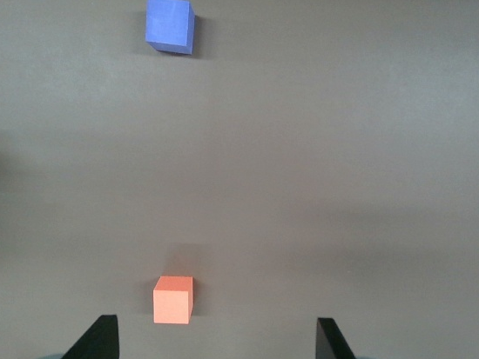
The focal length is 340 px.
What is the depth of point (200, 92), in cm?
55.7
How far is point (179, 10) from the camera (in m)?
0.476
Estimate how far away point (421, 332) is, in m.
0.667
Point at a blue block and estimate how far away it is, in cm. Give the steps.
Pixel: (169, 16)
Endpoints: (146, 23), (193, 26)
Span in the image = √((193 − 146)² + (26 − 23)²) = 47 px
True span ≈ 6.7 cm
Distance from the camera = focal length × true span / span in the image = 340 × 6.7 / 47 = 48.5 cm
